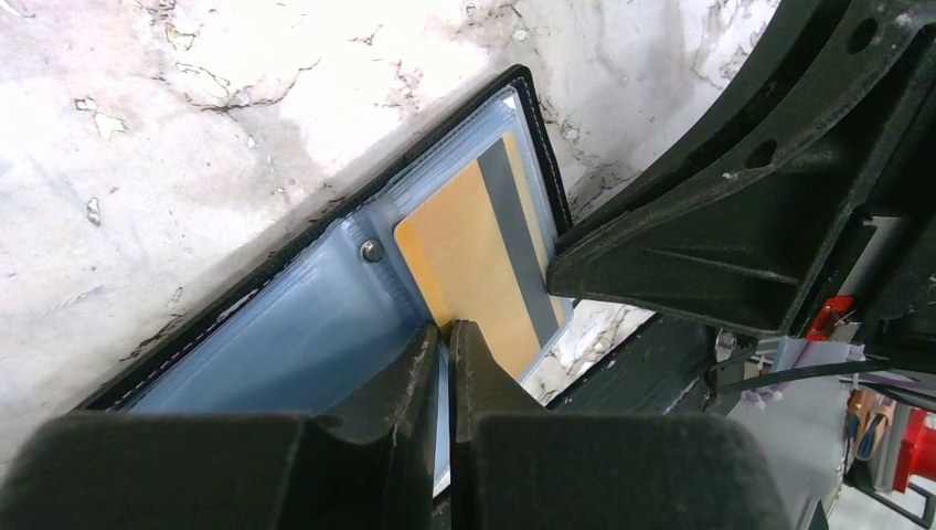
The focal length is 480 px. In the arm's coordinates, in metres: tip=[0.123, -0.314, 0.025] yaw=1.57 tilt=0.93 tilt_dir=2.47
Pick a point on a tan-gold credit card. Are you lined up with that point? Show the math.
Tan-gold credit card: at (475, 260)
Where the gripper would land, going straight down: (422, 320)
Gap right in the picture ≈ 0.013 m
Gap up in the picture ≈ 0.021 m
Picture right, in the arm's axes = (cos(yaw), sin(yaw)) = (cos(1.57), sin(1.57)) = (0.001, 1.000)
Picture up, in the arm's axes = (-sin(yaw), cos(yaw)) = (-1.000, 0.001)
Move = gap right * picture right + gap up * picture up = 0.013 * (0.001, 1.000) + 0.021 * (-1.000, 0.001) = (-0.021, 0.013) m
New position = tip + move = (0.123, -0.314) + (-0.021, 0.013) = (0.102, -0.301) m
Distance to move = sqrt((-0.021)^2 + 0.013^2) = 0.025 m
Lined up (within 0.02 m)? 0.025 >= 0.02, so no
